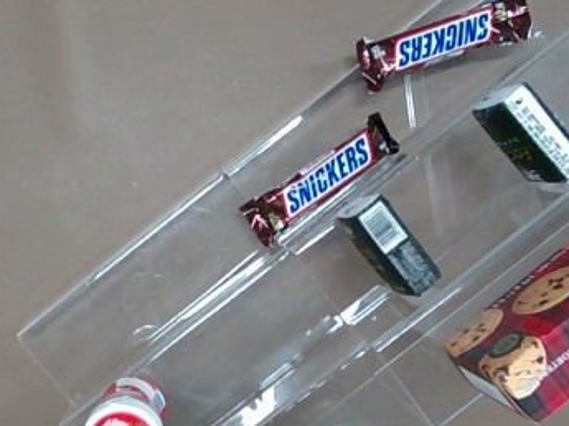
Prompt: Distance of the point at x=256, y=339 from the lens in meters? Reply in plain English.
Response: 0.581 m or so.

Prompt: how far away is the point at x=467, y=304 from the camera in this shot
Measure in meters. Reply in plain English.
Response: That's 0.553 m.

Prompt: The point at x=309, y=382 and the point at x=296, y=37: which of them is farther from the lens? Reply in plain English.
Response: The point at x=296, y=37 is farther.

Prompt: Depth estimate for the point at x=404, y=139, please. Measure in meters. Reply in plain English.
Response: Around 0.586 m.

Prompt: Length of the straight line joining the point at x=75, y=43 and the point at x=467, y=304 in meters? Reply in plain English.
Response: That's roughly 0.398 m.

